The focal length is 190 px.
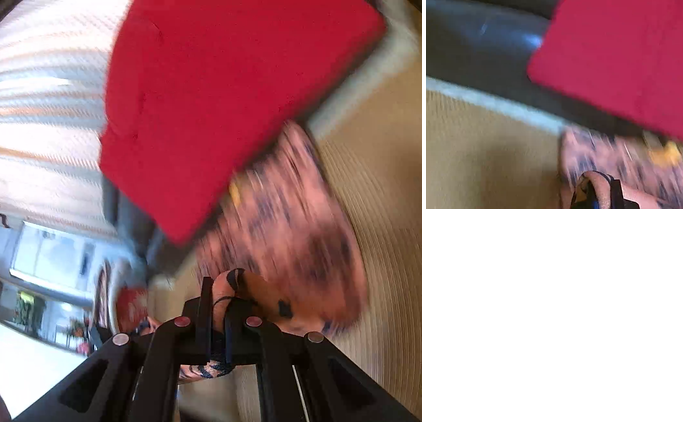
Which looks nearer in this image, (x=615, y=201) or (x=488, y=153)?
(x=615, y=201)

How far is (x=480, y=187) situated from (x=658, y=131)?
1.284ft

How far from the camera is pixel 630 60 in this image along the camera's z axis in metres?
0.386

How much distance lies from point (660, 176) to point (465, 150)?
1.278ft

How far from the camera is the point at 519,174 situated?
0.293 meters

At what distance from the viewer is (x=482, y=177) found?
273mm

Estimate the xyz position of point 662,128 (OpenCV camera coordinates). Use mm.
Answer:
(252, 51, 399)

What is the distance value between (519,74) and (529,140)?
0.496 feet

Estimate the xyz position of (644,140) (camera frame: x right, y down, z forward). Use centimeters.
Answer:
(20.7, 8.0, 40.6)

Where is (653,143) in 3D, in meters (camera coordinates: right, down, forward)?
(0.224, 0.087, 0.395)

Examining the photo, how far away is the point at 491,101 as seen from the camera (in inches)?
15.98

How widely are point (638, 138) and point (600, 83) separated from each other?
0.519ft

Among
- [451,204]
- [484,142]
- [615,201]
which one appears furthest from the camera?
[484,142]

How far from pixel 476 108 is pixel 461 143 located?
0.293 ft

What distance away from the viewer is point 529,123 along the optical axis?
0.388 m

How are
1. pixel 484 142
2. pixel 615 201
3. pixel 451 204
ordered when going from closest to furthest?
pixel 615 201 → pixel 451 204 → pixel 484 142

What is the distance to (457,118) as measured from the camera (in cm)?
34.8

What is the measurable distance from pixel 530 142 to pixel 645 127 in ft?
0.856

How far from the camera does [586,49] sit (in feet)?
1.279

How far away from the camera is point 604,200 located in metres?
0.098

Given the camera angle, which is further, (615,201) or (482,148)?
(482,148)

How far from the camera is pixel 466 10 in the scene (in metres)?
0.411
